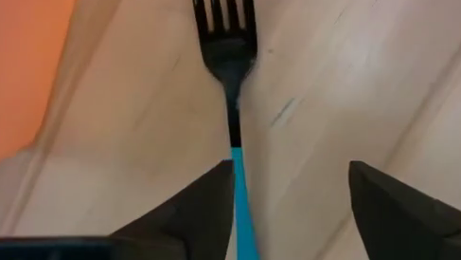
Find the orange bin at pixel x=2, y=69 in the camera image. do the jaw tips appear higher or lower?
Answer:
lower
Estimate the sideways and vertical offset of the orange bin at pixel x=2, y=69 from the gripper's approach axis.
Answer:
11.0 cm to the left, then 3.4 cm up
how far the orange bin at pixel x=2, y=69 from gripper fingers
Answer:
about 11.7 cm
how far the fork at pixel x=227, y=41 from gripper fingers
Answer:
about 6.4 cm
